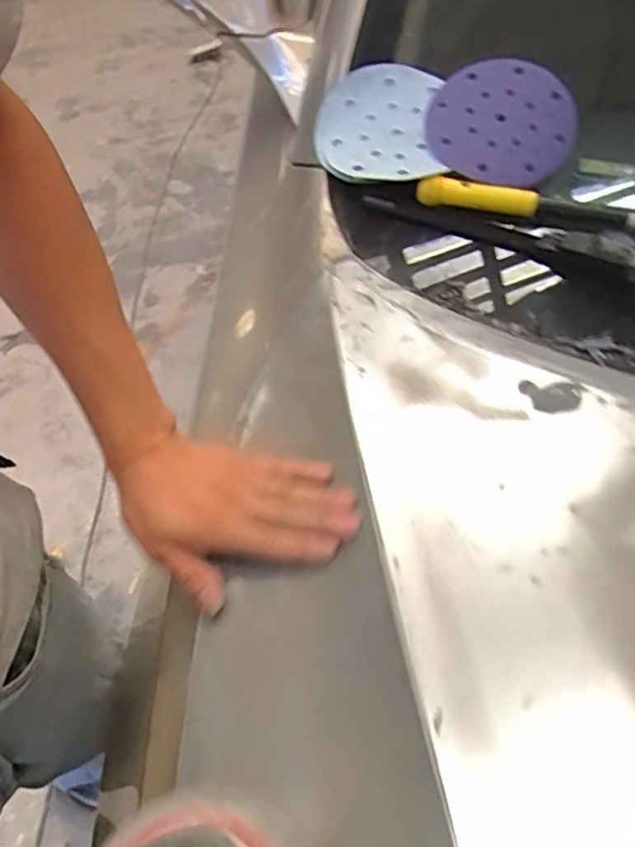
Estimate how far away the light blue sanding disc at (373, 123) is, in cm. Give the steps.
Edge pixels: (321, 166), (446, 166)
True size ≈ 12.6 cm
Size in pixels = 446 - 321 = 125 px
Focal length ≈ 630 px
Distance = focal length * true size / size in pixels = 630 * 12.6 / 125 = 63.5 cm
